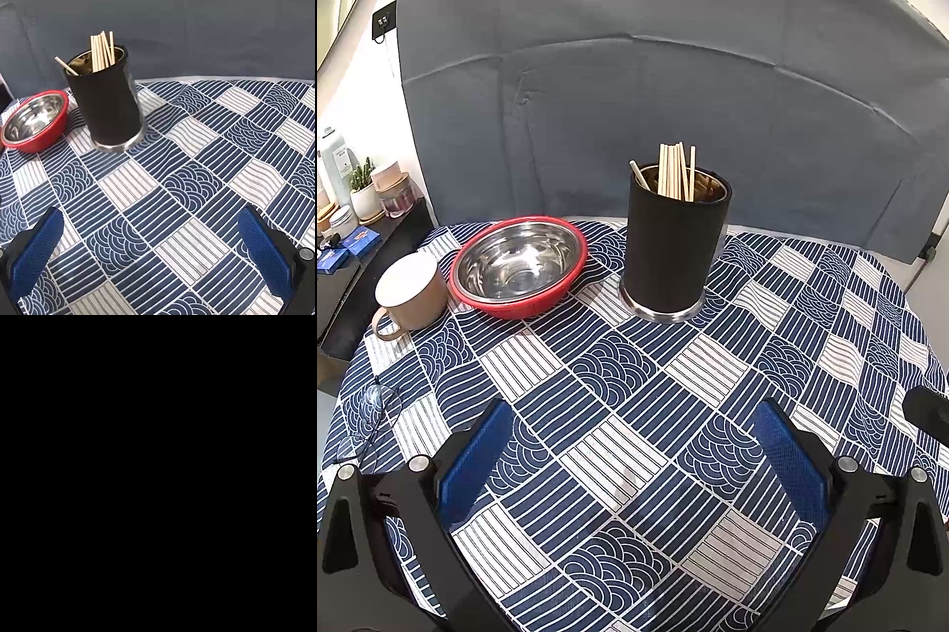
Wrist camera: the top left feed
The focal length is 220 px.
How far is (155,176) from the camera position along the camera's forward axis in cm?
35.7

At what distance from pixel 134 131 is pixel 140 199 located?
0.429ft

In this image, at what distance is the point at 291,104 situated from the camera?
1.362 ft

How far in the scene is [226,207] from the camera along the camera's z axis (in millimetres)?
305

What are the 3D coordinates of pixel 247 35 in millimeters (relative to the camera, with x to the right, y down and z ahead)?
(202, -263, 396)

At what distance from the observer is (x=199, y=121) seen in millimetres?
421

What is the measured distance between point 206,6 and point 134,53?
7.88 inches

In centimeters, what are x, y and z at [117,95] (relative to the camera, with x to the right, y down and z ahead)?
(-6.2, -9.6, 32.6)

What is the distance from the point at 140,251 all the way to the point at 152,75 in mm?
408

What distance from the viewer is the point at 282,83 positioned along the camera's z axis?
449 millimetres

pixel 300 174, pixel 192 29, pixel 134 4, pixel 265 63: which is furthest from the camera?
pixel 265 63

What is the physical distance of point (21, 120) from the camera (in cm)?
45.4

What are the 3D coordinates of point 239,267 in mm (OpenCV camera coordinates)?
(109, 146, 248)

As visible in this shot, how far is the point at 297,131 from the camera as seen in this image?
14.61 inches

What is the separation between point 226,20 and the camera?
1.236ft

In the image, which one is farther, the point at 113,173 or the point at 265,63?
the point at 265,63

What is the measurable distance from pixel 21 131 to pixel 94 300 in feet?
1.329

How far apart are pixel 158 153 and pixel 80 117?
0.221 meters

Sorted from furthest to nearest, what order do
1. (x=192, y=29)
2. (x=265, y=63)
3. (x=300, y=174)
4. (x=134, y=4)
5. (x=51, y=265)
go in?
(x=265, y=63), (x=192, y=29), (x=134, y=4), (x=300, y=174), (x=51, y=265)

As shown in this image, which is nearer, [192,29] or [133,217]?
[133,217]

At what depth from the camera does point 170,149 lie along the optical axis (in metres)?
0.384

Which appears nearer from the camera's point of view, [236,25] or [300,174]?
[300,174]

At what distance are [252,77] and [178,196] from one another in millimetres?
361
